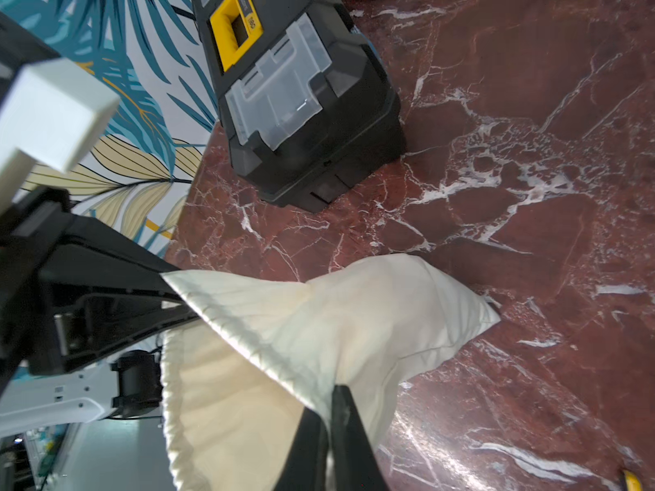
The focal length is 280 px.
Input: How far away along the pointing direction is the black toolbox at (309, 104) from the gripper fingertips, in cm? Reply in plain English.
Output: 24.7 cm more.
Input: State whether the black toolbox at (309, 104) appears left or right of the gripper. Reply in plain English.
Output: Hmm, left.
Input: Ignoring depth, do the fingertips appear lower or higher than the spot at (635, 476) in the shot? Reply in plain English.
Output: In the shot, the fingertips appear higher than the spot at (635, 476).
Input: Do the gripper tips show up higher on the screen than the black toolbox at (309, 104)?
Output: No.
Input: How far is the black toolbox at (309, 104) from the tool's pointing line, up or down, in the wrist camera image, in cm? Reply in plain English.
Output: 7.8 cm up in the tool frame.
